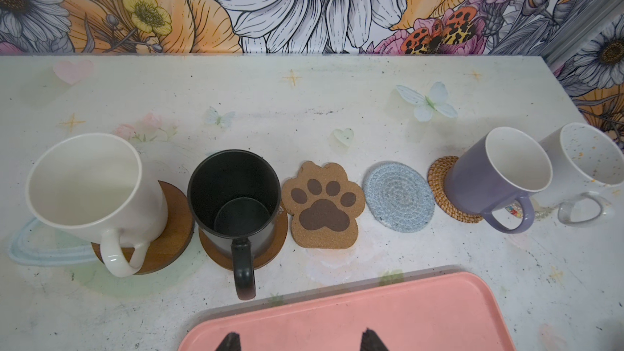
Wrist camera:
For alignment with the lavender mug located at (497,179), is a rightward move of the end effector required? Yes or no? -> Yes.
How far sideways must you move the gripper to be aligned with the bare grey-blue woven coaster located at (398,195)? Answer in centimeters. -> Right: 13.8 cm.
What is the lateral distance, with direction, from the gripper tips to the brown disc located at (175,231)? Answer in centimeters. -> Left: 14.9 cm.
How far the fingers are from the black mug located at (233,201)? Answer in centimeters. -> 23.1 cm.
